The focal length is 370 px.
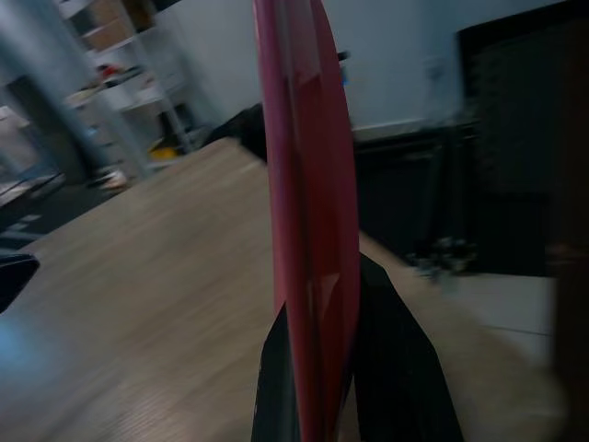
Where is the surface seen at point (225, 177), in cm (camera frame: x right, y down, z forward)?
(-10.6, -5.9, 55.8)

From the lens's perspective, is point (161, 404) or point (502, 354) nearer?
point (502, 354)

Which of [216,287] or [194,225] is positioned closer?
[216,287]

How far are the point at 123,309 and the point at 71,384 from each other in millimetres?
79

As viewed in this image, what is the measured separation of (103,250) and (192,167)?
21.9cm

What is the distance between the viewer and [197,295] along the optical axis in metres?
0.347

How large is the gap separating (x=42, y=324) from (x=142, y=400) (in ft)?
0.738

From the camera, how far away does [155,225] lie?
517 mm

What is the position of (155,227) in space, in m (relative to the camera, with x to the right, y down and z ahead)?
(-0.190, 0.015, 0.507)

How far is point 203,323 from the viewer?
312 millimetres

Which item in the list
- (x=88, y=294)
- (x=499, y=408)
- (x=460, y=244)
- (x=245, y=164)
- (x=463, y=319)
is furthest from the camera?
(x=460, y=244)

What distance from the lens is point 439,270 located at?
3.325 ft

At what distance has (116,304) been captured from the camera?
0.388 metres

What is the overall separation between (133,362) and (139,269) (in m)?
0.146

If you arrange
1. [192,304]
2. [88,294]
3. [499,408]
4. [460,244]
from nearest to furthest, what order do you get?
1. [499,408]
2. [192,304]
3. [88,294]
4. [460,244]

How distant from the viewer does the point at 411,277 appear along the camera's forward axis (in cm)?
26.6

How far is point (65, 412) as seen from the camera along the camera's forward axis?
0.957ft

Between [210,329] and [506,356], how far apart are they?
21.1 cm

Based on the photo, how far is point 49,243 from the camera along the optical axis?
63.6 cm

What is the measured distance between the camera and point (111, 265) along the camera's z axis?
0.466m

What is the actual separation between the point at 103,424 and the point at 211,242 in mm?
197

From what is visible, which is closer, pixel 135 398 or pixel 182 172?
pixel 135 398

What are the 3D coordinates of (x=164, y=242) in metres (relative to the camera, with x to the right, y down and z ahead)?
(-0.162, 0.032, 0.460)
